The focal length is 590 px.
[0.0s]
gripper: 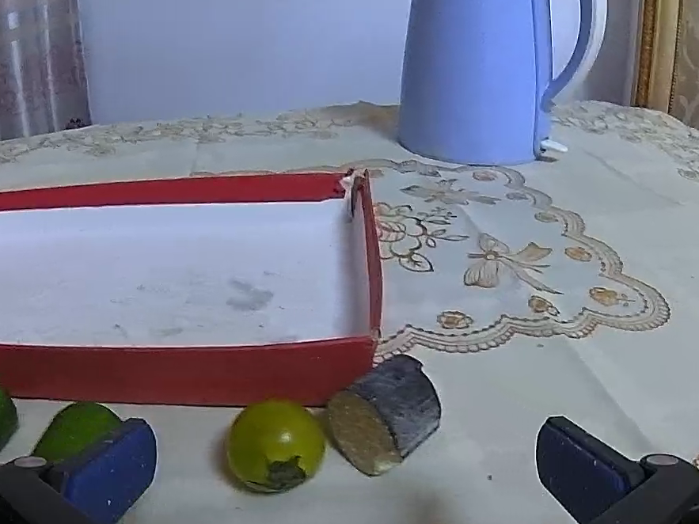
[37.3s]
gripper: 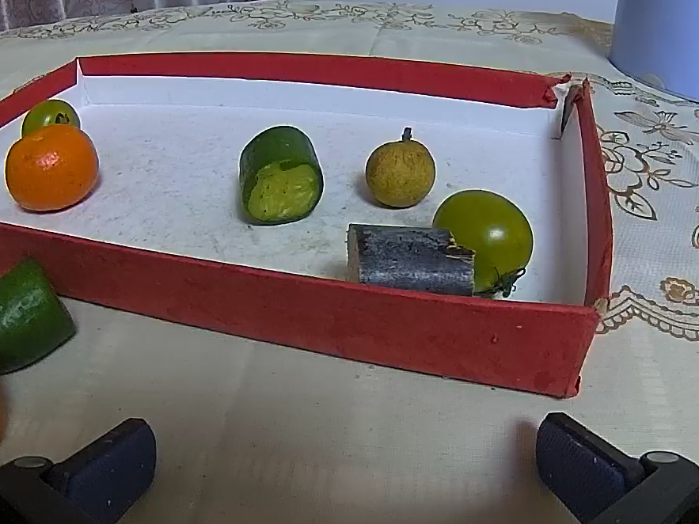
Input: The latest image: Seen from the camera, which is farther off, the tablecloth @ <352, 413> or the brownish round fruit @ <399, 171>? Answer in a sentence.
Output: Of the tablecloth @ <352, 413> and the brownish round fruit @ <399, 171>, the camera is farther from the brownish round fruit.
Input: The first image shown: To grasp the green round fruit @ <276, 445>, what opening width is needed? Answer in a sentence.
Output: The physical width of the green round fruit @ <276, 445> comes out to 3.6 centimetres.
